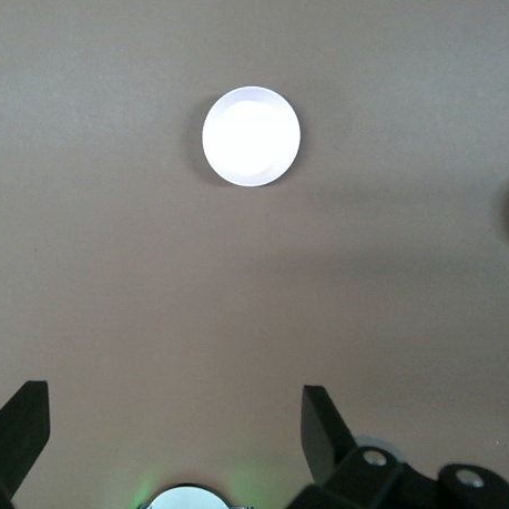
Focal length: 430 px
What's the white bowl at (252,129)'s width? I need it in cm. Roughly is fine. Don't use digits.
Twelve centimetres.
